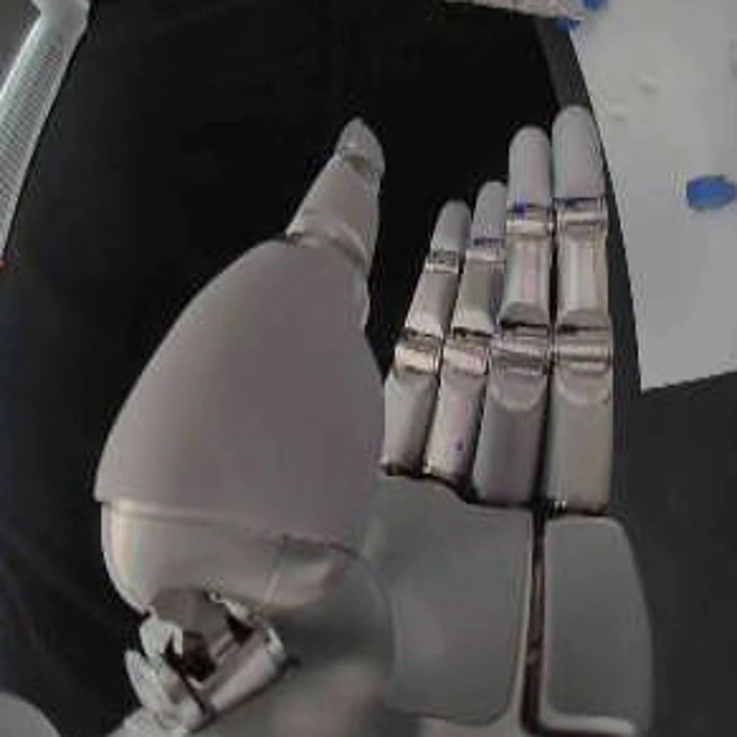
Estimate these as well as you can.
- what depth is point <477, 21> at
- 744 millimeters
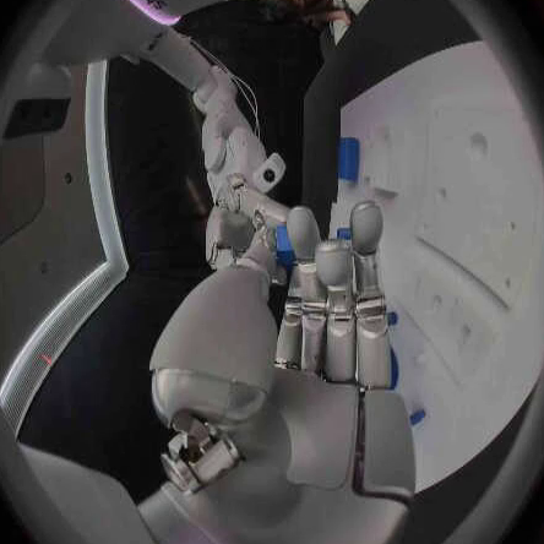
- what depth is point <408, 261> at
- 146 millimeters
